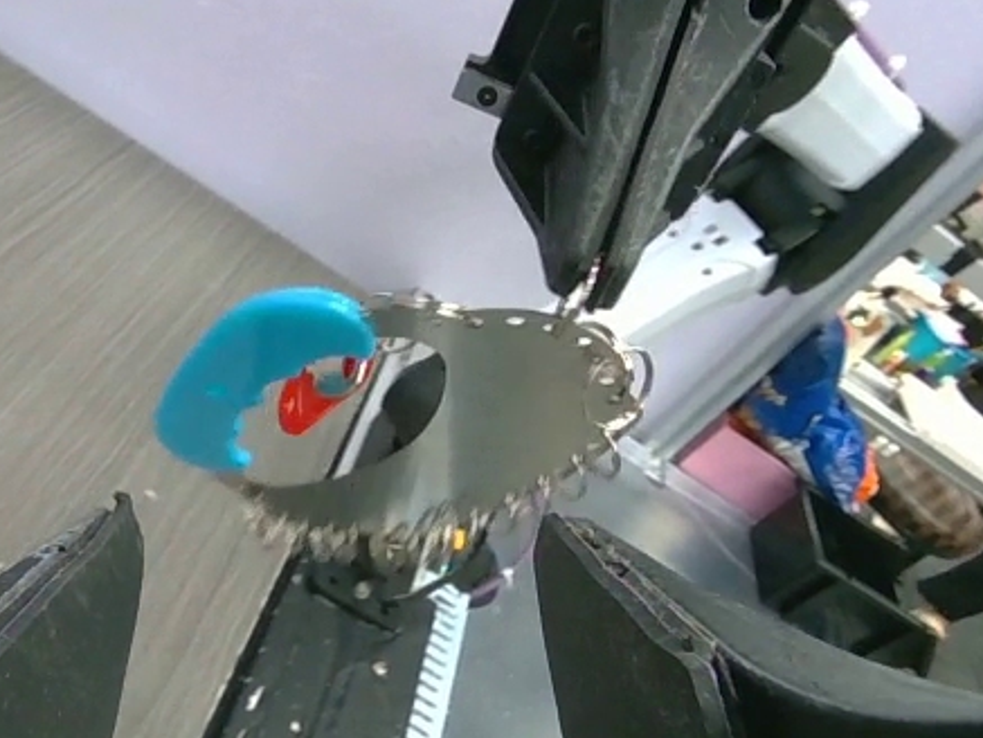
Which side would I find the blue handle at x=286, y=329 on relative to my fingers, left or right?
Left

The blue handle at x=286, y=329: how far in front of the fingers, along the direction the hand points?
Approximately 0.06 m

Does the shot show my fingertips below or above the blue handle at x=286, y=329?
Below

